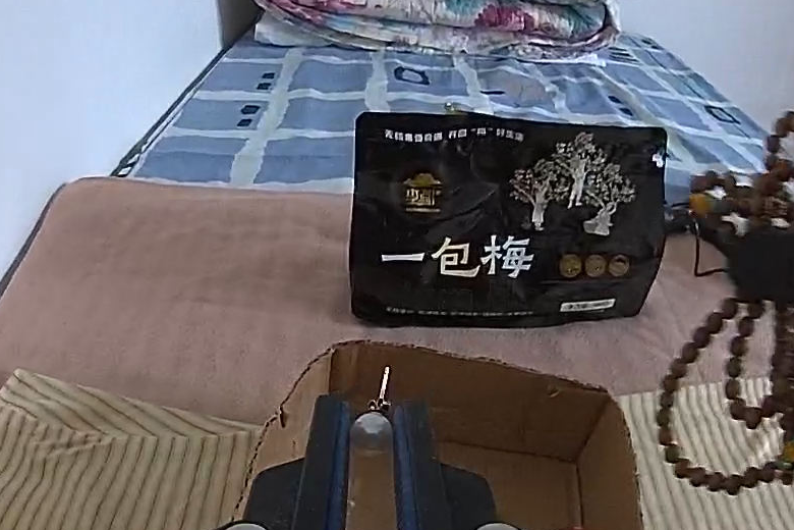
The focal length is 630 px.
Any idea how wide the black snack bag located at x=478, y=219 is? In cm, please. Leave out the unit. 15
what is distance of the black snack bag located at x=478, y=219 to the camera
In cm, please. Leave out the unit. 44
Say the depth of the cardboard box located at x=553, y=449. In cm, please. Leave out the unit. 35
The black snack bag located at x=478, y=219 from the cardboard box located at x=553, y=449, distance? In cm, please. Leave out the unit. 17
